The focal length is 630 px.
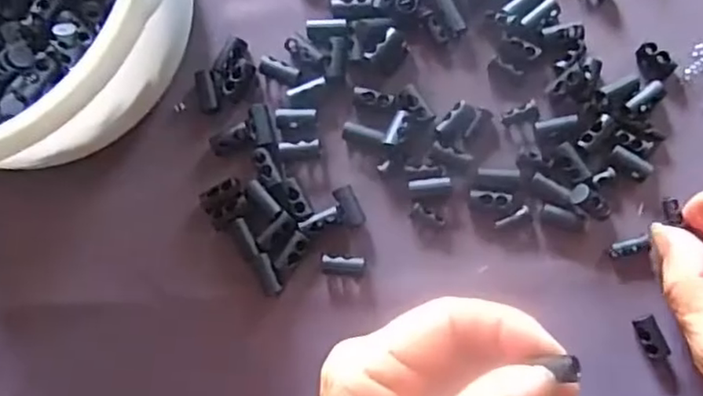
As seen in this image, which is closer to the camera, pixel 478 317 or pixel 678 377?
pixel 478 317

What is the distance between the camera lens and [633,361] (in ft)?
0.843

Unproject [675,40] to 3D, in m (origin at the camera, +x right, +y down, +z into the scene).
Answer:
(0.143, -0.070, 0.268)

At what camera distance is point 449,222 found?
273 mm

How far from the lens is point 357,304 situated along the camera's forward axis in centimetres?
27.3

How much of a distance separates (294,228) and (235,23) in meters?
0.100

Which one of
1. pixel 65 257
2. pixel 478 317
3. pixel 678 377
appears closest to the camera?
pixel 478 317

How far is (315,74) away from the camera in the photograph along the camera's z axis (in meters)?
0.278

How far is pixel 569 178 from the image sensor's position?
26.2 centimetres

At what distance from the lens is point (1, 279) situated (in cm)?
28.7

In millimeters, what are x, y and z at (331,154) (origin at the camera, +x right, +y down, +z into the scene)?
(-9, -20, 281)

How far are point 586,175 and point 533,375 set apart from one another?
9.6 cm

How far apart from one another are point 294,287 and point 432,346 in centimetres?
7.8

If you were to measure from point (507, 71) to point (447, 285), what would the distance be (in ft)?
0.320

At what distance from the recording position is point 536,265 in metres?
0.268

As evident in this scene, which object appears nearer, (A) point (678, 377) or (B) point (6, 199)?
(A) point (678, 377)

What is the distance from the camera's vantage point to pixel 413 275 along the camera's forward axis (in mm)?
272

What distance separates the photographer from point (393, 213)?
0.277 m

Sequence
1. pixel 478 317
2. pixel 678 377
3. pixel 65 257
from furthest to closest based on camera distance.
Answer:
pixel 65 257 > pixel 678 377 > pixel 478 317

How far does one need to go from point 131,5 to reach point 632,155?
0.670 ft

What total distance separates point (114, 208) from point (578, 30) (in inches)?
8.68

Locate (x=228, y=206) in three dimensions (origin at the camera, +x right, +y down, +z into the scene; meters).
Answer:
(-0.052, 0.003, 0.274)

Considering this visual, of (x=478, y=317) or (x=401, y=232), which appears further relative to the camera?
(x=401, y=232)
